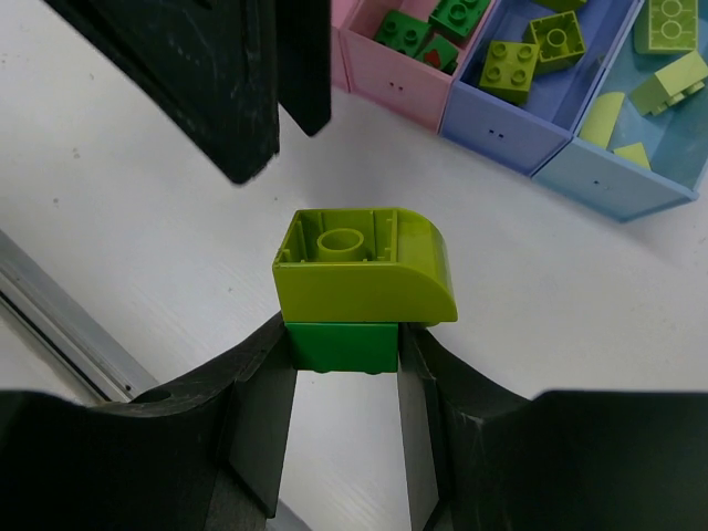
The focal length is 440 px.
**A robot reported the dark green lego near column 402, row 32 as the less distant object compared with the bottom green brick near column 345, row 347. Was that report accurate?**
no

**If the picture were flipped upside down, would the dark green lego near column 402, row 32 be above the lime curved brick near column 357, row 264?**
no

